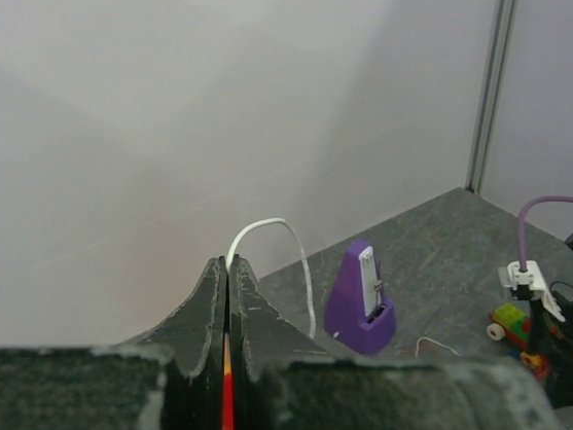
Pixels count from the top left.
depth of the point at x=354, y=231 relative to the point at x=443, y=16, how much more
In m, please. Round it. Answer in a sentence.
Answer:
Compared with the point at x=443, y=16, the point at x=354, y=231 is farther from the lens by 0.17 metres.
Checking: how far is the point at x=533, y=58 from the point at x=448, y=40 in m? Round it. Answer in a sentence.
Answer:
The distance separating the point at x=533, y=58 and the point at x=448, y=40 is roughly 0.18 metres.
camera to the point at x=448, y=40 longer than camera to the point at x=183, y=92? Reply YES or NO.
Answer:
YES.
Let me know the depth of the point at x=533, y=58. In m, please. Round it. Answer in a sentence.
Answer:
The distance between the lens and the point at x=533, y=58 is 0.95 metres.
Give the depth of the point at x=532, y=10 relative to the camera. In m, please. Round it. Answer in a sentence.
Answer:
The camera is separated from the point at x=532, y=10 by 0.91 metres.
What depth does the camera see the point at x=408, y=227 at in m? Round it. Answer in a sentence.
Answer:
Along the camera's viewing axis, the point at x=408, y=227 is 1.07 metres out.
